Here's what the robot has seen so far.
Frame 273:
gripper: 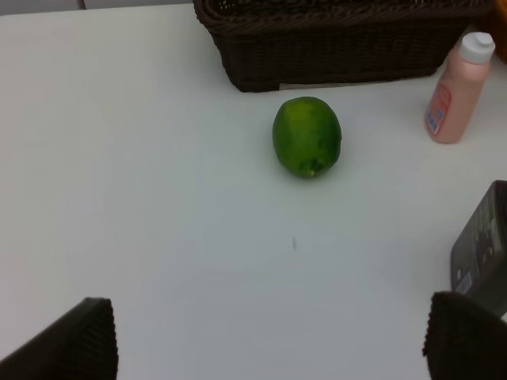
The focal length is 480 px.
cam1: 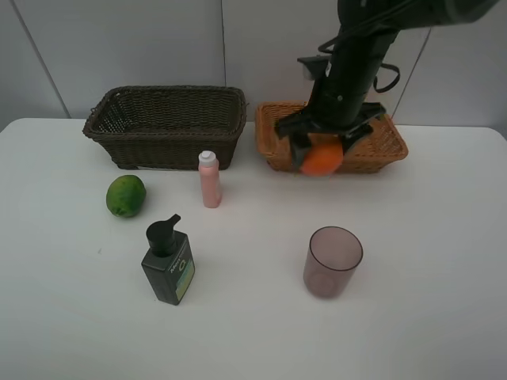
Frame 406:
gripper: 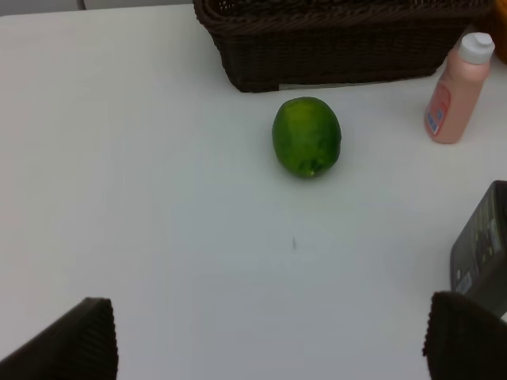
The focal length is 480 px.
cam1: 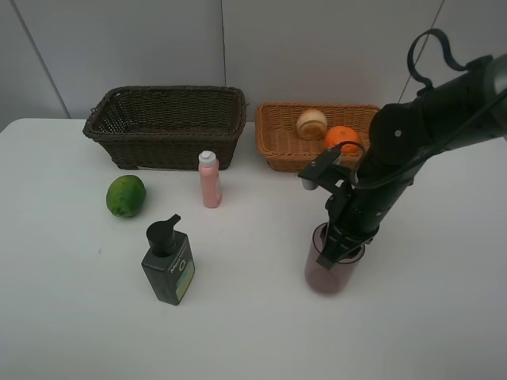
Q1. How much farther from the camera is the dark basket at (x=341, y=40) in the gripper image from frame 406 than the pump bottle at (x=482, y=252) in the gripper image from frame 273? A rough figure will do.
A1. 14 cm

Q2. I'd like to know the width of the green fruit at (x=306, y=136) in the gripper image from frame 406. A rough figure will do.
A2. 6 cm

